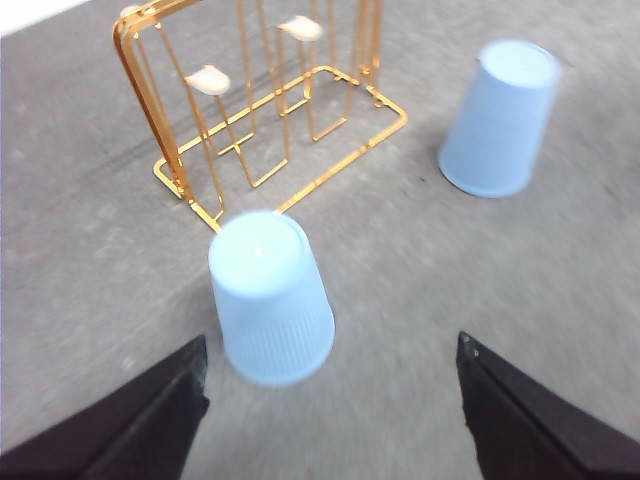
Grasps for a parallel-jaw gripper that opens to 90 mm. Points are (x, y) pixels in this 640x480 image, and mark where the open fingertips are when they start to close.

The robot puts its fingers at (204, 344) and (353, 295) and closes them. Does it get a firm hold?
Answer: No

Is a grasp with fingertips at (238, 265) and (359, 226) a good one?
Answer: No

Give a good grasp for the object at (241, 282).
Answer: [[199, 306], [332, 269]]

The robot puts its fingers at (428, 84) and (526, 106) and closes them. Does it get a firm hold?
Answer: No

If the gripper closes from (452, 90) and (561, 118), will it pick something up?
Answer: Yes

